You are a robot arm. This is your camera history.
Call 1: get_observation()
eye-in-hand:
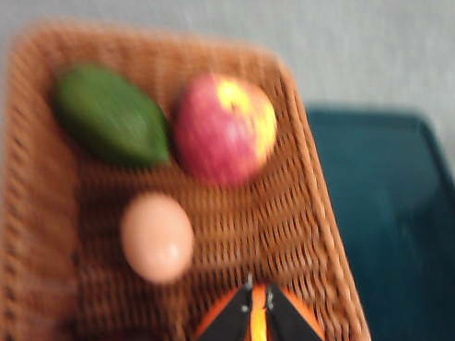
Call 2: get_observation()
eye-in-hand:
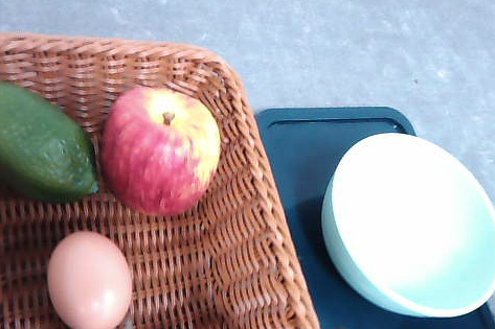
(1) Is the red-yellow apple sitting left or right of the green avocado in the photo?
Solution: Right
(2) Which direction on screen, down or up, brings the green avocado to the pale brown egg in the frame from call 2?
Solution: Down
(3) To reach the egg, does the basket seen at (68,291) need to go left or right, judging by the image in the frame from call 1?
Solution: Right
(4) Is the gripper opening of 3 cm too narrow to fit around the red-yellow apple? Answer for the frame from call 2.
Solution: Yes
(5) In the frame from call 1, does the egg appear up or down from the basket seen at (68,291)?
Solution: Up
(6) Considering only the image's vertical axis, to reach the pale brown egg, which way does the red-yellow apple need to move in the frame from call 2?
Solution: Down
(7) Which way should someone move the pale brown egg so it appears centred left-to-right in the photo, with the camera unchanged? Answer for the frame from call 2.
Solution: Right
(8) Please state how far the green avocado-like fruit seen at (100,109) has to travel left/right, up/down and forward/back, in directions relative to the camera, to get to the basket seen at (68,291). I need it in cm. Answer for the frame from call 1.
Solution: Left by 1.5 cm, then down by 11.1 cm, then back by 1.1 cm
